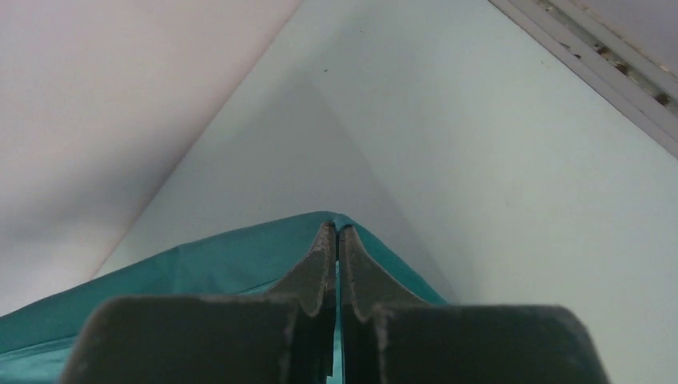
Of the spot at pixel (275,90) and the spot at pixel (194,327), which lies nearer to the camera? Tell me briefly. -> The spot at pixel (194,327) is closest.
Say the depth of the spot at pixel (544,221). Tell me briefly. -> It's 28.2 centimetres away.
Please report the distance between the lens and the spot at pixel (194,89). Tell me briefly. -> Maybe 43.1 centimetres.
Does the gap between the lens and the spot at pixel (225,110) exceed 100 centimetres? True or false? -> false
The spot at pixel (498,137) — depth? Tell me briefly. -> 30.2 centimetres or so.
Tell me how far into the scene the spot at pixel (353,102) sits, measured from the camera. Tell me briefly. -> About 37.5 centimetres from the camera.
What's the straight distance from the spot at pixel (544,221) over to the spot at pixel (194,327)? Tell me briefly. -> My estimate is 30.9 centimetres.
